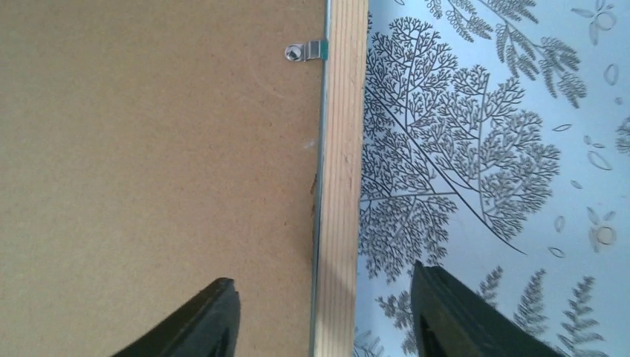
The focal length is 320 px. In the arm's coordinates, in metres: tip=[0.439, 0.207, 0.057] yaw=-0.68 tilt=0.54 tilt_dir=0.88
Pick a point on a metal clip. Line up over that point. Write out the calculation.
Metal clip: at (300, 52)
Where the gripper would land: (324, 271)
Error right in the picture ≈ -0.009 m
Error up in the picture ≈ 0.094 m
Picture right, in the arm's axes = (cos(yaw), sin(yaw)) = (cos(-0.68), sin(-0.68)) = (0.778, -0.629)
Picture up, in the arm's axes = (-sin(yaw), cos(yaw)) = (0.629, 0.778)
Move = error right × picture right + error up × picture up = -0.009 × (0.778, -0.629) + 0.094 × (0.629, 0.778) = (0.052, 0.079) m
New position = tip + move = (0.439, 0.207) + (0.052, 0.079) = (0.491, 0.286) m
Length of the move = √(0.052² + 0.079²) = 0.095 m
Lined up to begin with (within 0.02 m)? 0.095 ≥ 0.02, so no
